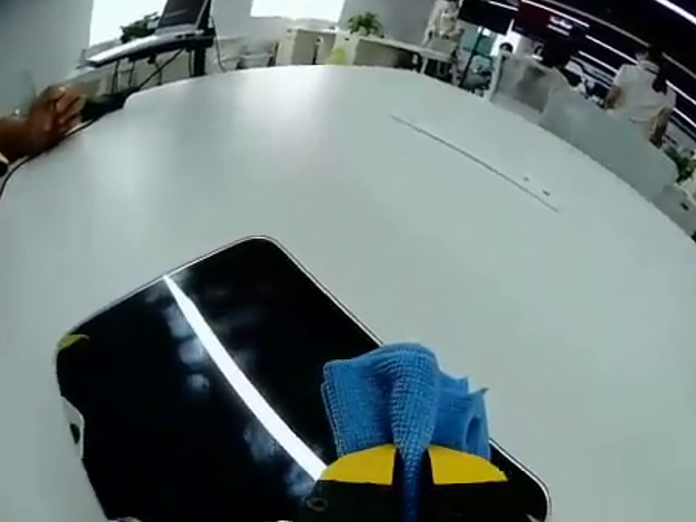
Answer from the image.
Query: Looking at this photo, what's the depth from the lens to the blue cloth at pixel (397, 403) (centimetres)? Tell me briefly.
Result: That's 10.6 cm.
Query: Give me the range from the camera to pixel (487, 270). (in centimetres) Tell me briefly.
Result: 22.1 cm, roughly.
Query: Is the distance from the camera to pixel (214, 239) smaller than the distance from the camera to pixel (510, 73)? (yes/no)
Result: yes
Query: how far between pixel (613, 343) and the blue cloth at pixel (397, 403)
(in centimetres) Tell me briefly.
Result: Just about 20.0 cm.
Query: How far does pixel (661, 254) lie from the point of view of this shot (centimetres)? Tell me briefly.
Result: Roughly 34.9 cm from the viewpoint.
